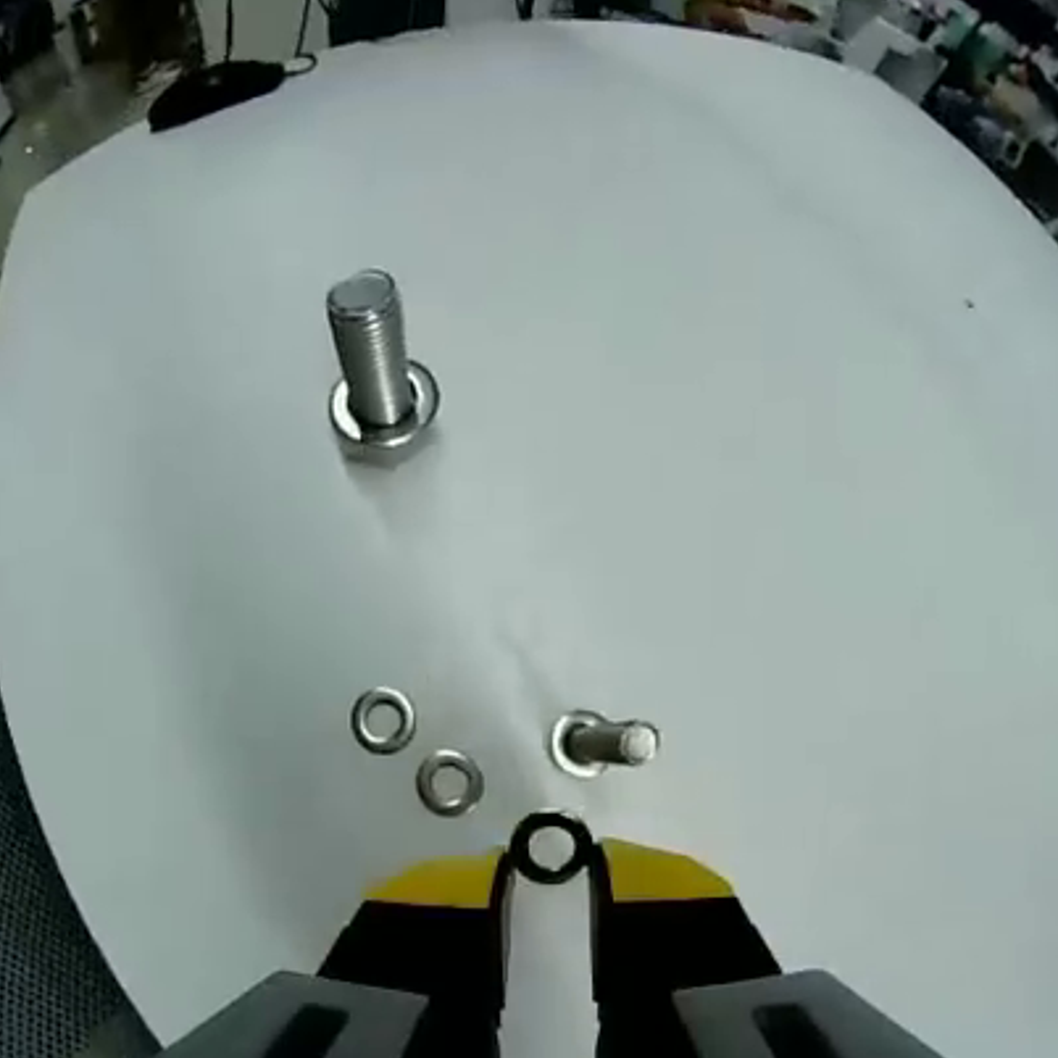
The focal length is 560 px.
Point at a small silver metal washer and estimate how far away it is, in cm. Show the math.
Location: (385, 696)
Edge pixels: (382, 688), (382, 754)
Span in the image = 754 - 688 = 66 px
Real span ~ 2.0 cm
Depth = focal length * real span / span in the image = 560 * 2.0 / 66 = 17.0 cm
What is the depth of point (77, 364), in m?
0.178
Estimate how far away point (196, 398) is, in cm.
17.9
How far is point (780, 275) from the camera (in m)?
0.234
